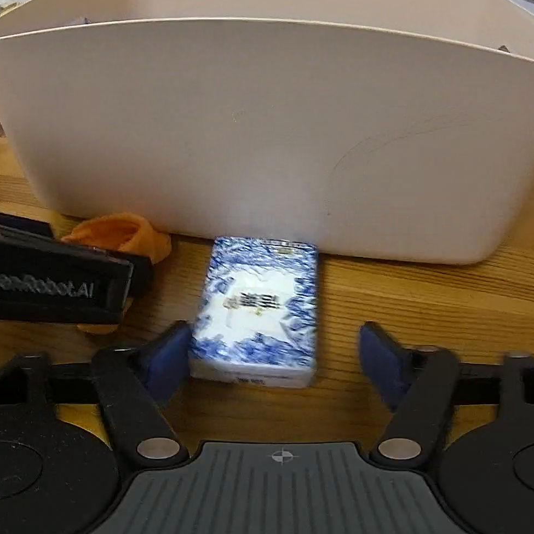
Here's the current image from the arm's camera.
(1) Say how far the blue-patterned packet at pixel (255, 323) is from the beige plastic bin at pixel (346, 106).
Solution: 80 millimeters
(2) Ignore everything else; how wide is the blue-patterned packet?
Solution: 42 millimeters
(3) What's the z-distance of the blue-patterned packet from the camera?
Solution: 139 millimeters
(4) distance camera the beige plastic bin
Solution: 130 millimeters
